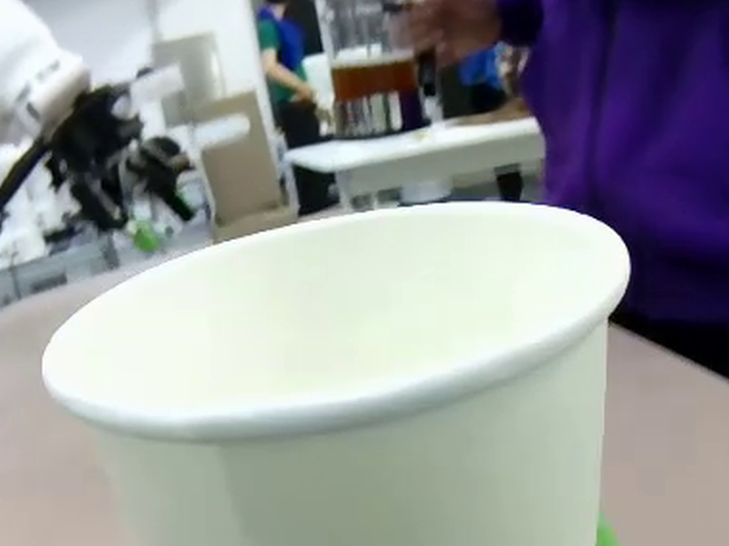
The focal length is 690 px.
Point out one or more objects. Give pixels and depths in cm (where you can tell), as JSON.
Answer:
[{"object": "jug", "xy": [369, 54]}, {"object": "cup", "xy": [359, 479], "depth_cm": 6.3}]

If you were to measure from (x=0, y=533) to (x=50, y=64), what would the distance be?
1.507 ft

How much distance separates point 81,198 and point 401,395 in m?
0.666

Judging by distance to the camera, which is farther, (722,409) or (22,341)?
(22,341)

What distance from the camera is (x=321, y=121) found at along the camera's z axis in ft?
15.603

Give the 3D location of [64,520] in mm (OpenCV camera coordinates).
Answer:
(-194, 155, 402)

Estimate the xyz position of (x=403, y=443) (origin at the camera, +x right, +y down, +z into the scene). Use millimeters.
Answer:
(4, 16, 63)

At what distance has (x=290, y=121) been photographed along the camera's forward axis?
15.586 feet

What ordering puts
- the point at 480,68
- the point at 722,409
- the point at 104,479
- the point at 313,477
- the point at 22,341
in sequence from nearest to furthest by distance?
the point at 313,477, the point at 722,409, the point at 104,479, the point at 22,341, the point at 480,68

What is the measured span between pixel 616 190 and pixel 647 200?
0.030 m

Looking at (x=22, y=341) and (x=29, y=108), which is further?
(x=22, y=341)

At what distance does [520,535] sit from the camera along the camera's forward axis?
72 mm

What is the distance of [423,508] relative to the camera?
2.59 inches

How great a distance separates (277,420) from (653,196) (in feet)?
1.612

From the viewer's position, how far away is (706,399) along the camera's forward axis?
1.303 feet

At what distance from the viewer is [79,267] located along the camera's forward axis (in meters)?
2.396

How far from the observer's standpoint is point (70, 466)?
1.548ft

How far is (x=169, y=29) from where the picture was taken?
20.093 feet
